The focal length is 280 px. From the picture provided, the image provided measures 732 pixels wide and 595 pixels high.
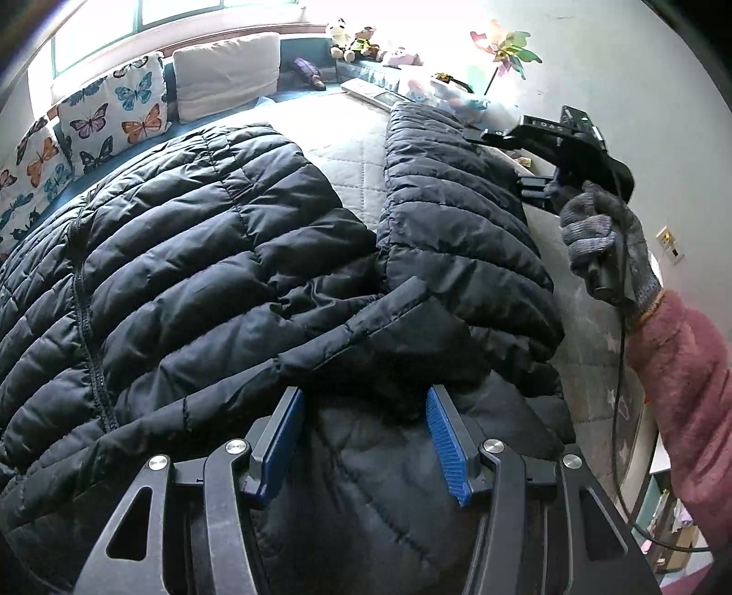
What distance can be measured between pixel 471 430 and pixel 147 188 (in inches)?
10.94

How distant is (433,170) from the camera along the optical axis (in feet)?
0.673

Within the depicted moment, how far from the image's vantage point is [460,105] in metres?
1.005

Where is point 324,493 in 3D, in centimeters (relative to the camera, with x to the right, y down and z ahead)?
(-1.8, 7.4, 10.3)

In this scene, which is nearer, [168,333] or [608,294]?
[168,333]

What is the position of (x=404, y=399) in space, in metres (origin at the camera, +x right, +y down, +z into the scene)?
(0.018, 0.037, 0.125)

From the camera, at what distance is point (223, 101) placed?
1.032 meters

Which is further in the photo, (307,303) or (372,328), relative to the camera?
(307,303)

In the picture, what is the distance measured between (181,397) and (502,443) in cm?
14.2

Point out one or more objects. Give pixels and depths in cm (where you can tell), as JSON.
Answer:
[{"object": "beige cushion", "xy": [227, 73]}, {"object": "pinwheel", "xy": [506, 51]}, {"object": "grey star-quilted mattress", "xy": [352, 151], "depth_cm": 28.7}, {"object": "large black quilted puffer jacket", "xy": [192, 256], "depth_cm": 15.0}]

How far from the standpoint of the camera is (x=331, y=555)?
0.084 meters

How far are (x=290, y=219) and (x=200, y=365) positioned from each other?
106 millimetres

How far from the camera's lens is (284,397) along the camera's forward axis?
10.7 centimetres

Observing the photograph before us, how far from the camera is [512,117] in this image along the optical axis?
1.083 metres

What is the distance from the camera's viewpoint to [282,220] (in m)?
0.171

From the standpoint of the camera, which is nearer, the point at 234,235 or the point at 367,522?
the point at 367,522

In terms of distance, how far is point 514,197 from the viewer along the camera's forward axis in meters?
0.231

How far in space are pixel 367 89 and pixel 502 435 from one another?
584 millimetres
